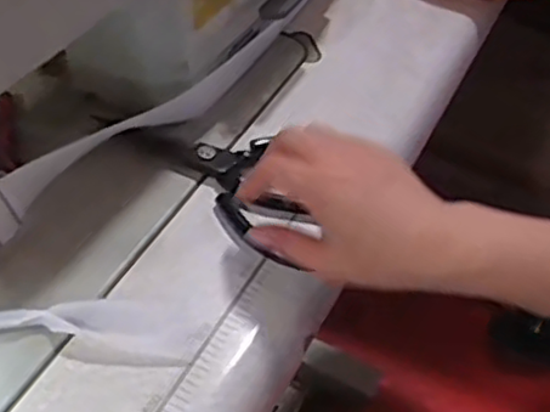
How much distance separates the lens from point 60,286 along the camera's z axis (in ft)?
1.600

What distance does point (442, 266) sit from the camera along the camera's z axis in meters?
0.424

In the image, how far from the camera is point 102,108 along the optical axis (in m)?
0.573

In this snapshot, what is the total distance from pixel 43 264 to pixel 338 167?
191mm

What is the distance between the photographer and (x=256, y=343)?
18.35 inches

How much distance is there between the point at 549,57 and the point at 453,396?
63.5 cm

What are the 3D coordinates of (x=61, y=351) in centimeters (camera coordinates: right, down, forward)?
(-11.6, 7.8, 44.9)

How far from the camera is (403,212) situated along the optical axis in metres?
0.427

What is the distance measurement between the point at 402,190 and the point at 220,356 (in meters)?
0.140

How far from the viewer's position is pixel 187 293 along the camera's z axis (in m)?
0.479

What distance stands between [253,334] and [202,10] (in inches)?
8.43

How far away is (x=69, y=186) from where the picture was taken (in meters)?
0.510

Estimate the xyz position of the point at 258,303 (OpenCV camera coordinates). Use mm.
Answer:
(-9, 58, 482)

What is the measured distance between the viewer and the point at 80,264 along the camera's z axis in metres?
0.500

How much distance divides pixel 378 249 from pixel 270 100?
216 millimetres

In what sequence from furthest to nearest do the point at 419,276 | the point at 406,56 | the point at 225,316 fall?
the point at 406,56 > the point at 225,316 > the point at 419,276

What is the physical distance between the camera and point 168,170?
21.25 inches

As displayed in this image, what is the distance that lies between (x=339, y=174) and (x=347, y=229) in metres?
0.031

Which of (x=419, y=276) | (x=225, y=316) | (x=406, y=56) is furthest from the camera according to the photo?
(x=406, y=56)

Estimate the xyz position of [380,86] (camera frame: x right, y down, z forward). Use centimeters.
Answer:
(8.6, -9.7, 61.7)

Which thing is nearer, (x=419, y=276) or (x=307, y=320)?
(x=419, y=276)

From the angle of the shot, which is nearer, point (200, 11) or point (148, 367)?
point (148, 367)
